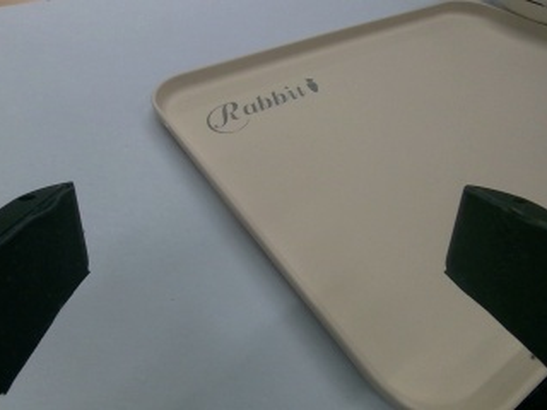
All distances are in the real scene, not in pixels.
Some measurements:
Distance of the spot at column 123, row 28 relative to the spot at column 106, row 248? Reply in plain English.
The Euclidean distance from the spot at column 106, row 248 to the spot at column 123, row 28 measures 0.264 m.

What's the range from the camera to the spot at column 382, row 270? Reply in plain English.
The spot at column 382, row 270 lies at roughly 0.188 m from the camera.

distance camera the spot at column 498, row 335
Reply in plain English.
The range from the camera to the spot at column 498, row 335 is 0.172 m.

is the camera less than 0.2 m away from the spot at column 113, row 29
Return a boolean.
False

Determine whether the spot at column 40, row 292 is positioned farther from the camera than the spot at column 106, row 248. Return a boolean.
False

Looking at this photo, what's the depth of the spot at column 257, row 122? Reply in plain English.
The camera is separated from the spot at column 257, row 122 by 0.258 m.

Tell me how far into the scene the spot at column 123, row 28 sits, measured from the camera. Reply in plain English.
The estimated depth of the spot at column 123, row 28 from the camera is 0.348 m.

What's the spatial distance between the spot at column 382, row 270 and the spot at column 40, row 292? Reply in plain English.
The 3D distance between the spot at column 382, row 270 and the spot at column 40, row 292 comes to 0.155 m.

